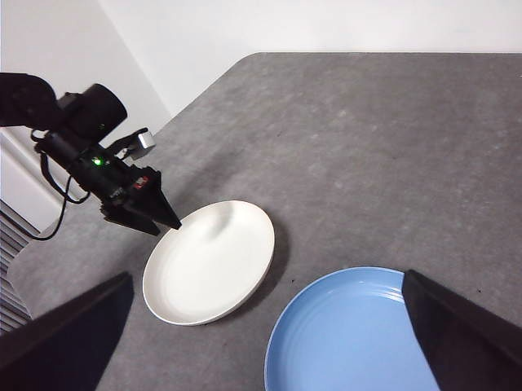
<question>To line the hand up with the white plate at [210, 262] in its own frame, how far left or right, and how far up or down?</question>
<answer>Left by 81 mm, then down by 209 mm.</answer>
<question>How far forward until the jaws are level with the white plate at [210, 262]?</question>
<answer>349 mm.</answer>
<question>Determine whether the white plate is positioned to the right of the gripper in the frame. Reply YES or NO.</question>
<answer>NO.</answer>
